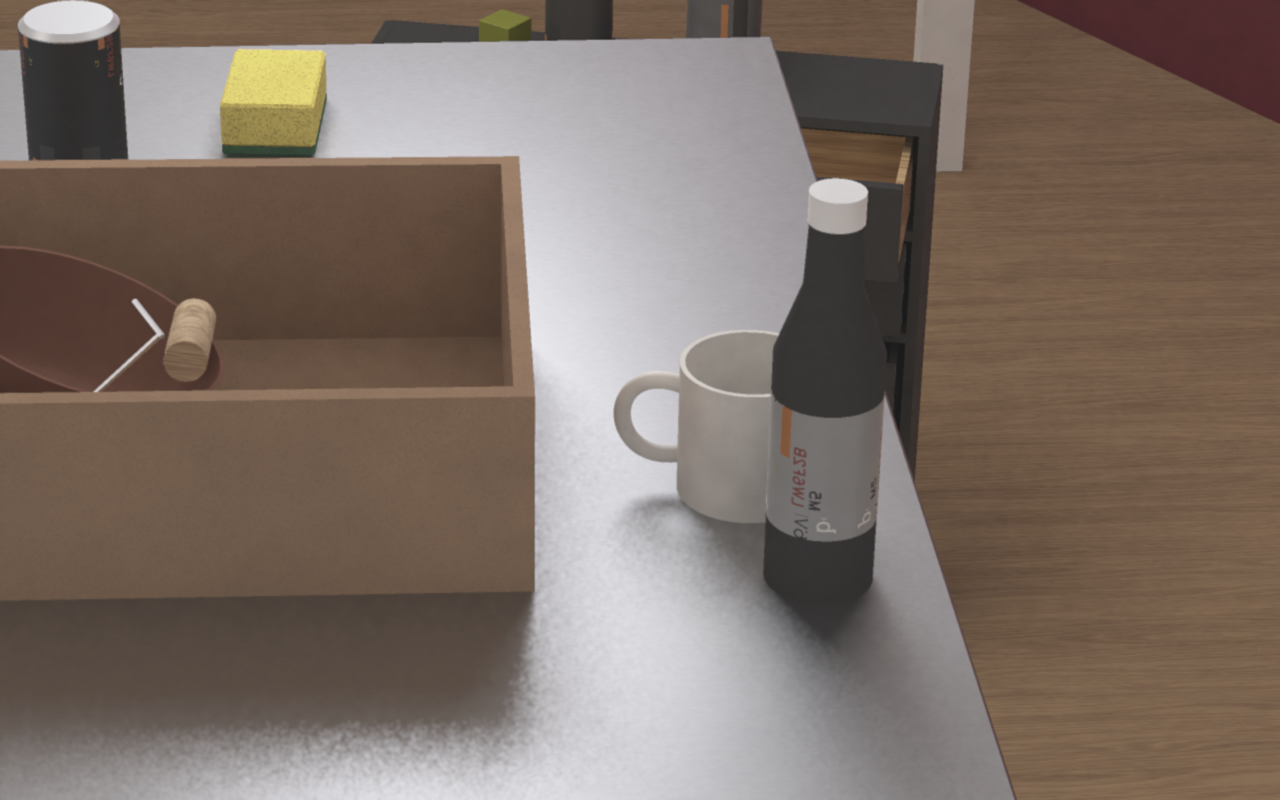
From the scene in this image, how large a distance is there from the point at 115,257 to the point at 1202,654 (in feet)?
5.74

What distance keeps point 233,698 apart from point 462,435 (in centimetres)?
18.1

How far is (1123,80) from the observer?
186.27 inches

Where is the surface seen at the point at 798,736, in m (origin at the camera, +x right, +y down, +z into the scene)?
(0.080, 0.169, 1.613)

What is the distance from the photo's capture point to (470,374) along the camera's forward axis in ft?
6.34

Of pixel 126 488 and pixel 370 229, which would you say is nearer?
pixel 126 488

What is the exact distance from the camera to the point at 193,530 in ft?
5.56

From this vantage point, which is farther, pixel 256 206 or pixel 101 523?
pixel 256 206

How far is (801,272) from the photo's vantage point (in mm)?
2069

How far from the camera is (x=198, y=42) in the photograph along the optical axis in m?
4.79

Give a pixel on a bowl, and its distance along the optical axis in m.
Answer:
(82, 328), 1.857 m

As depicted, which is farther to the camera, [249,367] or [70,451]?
[249,367]

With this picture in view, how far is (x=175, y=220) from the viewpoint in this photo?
6.318 ft

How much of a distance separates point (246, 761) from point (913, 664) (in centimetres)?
35.1

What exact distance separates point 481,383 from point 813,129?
133.3cm

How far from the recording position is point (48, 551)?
1.70 m

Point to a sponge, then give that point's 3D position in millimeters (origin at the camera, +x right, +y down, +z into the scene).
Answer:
(273, 102), at (-251, -204, 2198)

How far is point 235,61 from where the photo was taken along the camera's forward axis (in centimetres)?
225.9

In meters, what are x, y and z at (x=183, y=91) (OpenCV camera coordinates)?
(-0.328, -0.222, 2.306)
